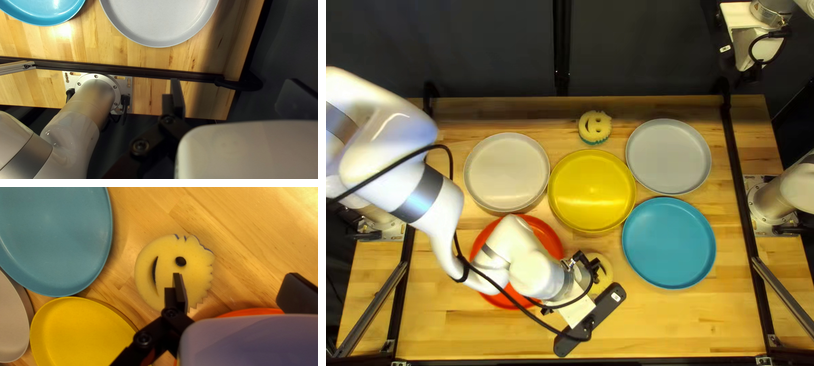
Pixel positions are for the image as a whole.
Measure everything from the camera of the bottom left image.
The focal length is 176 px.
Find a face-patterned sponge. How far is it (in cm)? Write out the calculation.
Position in the image: (149, 266)
Edge pixels: (134, 271), (211, 274)
Span in the image = sqrt((211 - 134)^2 + (274 - 271)^2) = 77 px
Actual span ≈ 9.8 cm
Depth = focal length * actual span / span in the image = 176 * 9.8 / 77 = 22.4 cm
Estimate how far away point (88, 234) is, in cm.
27.2
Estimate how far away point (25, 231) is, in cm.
29.9
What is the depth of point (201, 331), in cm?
7.3
